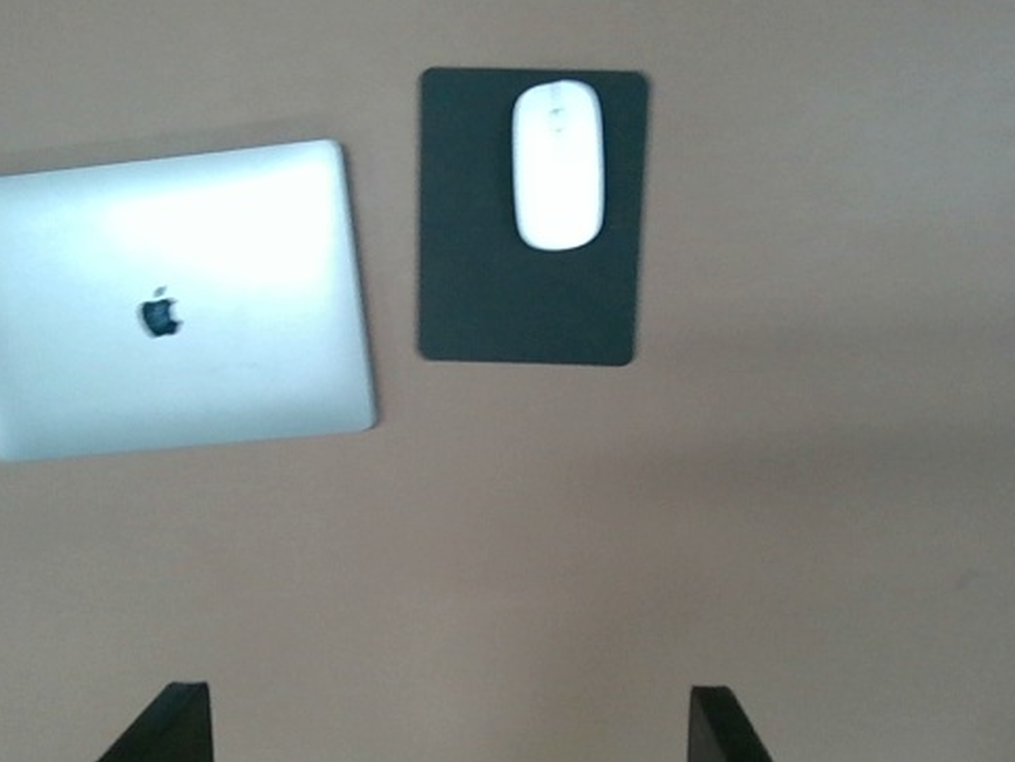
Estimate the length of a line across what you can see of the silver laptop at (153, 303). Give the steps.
True size ≈ 21.2 cm
Endpoints: (138, 161), (170, 446)
Size in pixels = √((170 - 138)² + (446 - 161)²) = 287 px
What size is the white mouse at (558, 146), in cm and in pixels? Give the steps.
True size ≈ 11.3 cm
Endpoints: (558, 82), (558, 250)
Size in pixels = 250 - 82 = 168 px
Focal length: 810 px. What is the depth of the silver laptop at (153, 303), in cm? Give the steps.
Distance = focal length · true size / size in pixels = 810 · 21.2 / 287 = 59.8 cm
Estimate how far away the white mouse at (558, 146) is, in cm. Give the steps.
Distance = focal length · true size / size in pixels = 810 · 11.3 / 168 = 54.5 cm
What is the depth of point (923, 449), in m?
0.620
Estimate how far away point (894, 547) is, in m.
0.637
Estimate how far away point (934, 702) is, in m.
0.663
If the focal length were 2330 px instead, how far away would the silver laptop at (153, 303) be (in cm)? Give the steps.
Distance = focal length · true size / size in pixels = 2330 · 21.2 / 287 = 172.1 cm
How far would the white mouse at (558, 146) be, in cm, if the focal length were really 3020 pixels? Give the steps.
Distance = focal length · true size / size in pixels = 3020 · 11.3 / 168 = 203.1 cm
